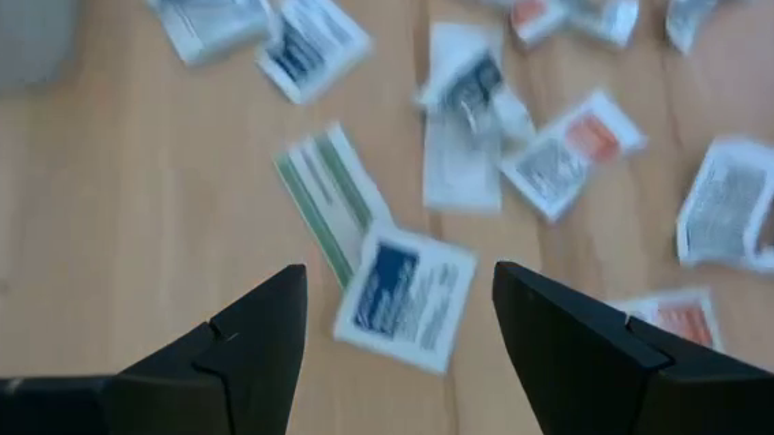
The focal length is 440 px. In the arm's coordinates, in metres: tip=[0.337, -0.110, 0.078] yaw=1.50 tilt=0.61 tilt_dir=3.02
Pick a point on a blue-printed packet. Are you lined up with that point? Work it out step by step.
Blue-printed packet: at (403, 291)
Where the gripper would land if lowered straight down: (374, 295)
Offset right in the image ≈ 0.012 m
Offset up in the image ≈ 0.002 m
Image right, in the arm's axes = (cos(yaw), sin(yaw)) = (cos(1.50), sin(1.50)) = (0.071, 0.997)
Image up, in the arm's axes = (-sin(yaw), cos(yaw)) = (-0.997, 0.071)
Move = offset right × image right + offset up × image up = 0.012 × (0.071, 0.997) + 0.002 × (-0.997, 0.071) = (-0.001, 0.012) m
Target = tip + move = (0.337, -0.110) + (-0.001, 0.012) = (0.336, -0.098) m
Distance to move = √((-0.001)² + 0.012²) = 0.012 m
Lined up (within 0.02 m)? 0.012 < 0.02, so yes
